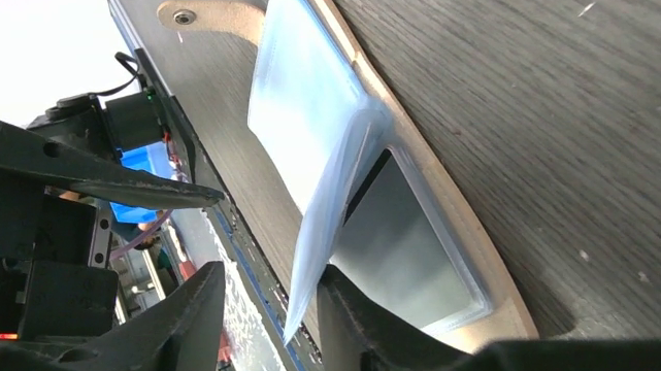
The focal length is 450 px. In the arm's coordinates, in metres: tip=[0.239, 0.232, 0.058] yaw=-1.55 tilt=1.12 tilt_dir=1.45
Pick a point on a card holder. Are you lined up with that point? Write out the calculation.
Card holder: pixel (309, 119)
Where the gripper would land, going straight down: (384, 227)
Offset right in the image: about -0.051 m
Offset up in the image: about 0.020 m
Image right, in the arm's axes = (cos(yaw), sin(yaw)) = (cos(-1.55), sin(-1.55)) = (0.021, -1.000)
Image up, in the arm's axes = (-sin(yaw), cos(yaw)) = (1.000, 0.021)
Move = offset right * image right + offset up * image up = -0.051 * (0.021, -1.000) + 0.020 * (1.000, 0.021) = (0.019, 0.051) m
Target = tip + move = (0.239, 0.232) + (0.019, 0.051) = (0.258, 0.283) m
Length of the move = sqrt(0.019^2 + 0.051^2) = 0.054 m
Lined up (within 0.02 m)? 0.054 >= 0.02, so no
